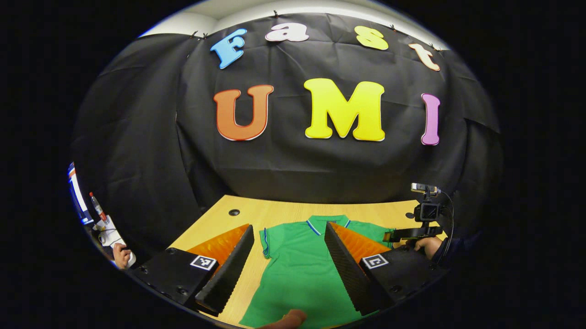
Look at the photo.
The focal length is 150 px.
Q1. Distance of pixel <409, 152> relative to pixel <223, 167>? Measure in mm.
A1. 909 millimeters.

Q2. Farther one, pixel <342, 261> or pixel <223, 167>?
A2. Pixel <223, 167>.

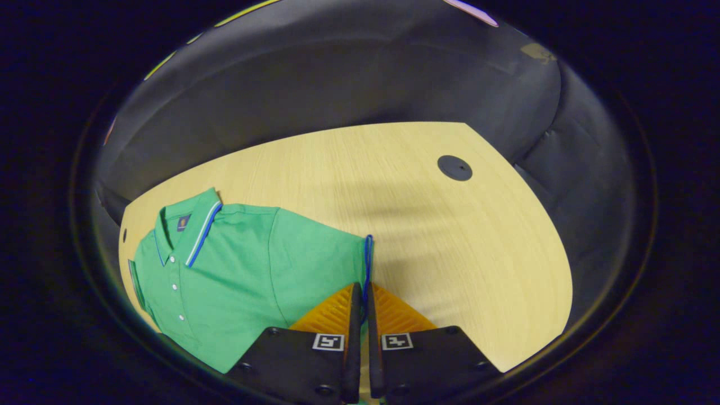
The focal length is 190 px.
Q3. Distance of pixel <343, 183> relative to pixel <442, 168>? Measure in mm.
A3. 135 millimeters.

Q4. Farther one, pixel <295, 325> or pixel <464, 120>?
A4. Pixel <464, 120>.

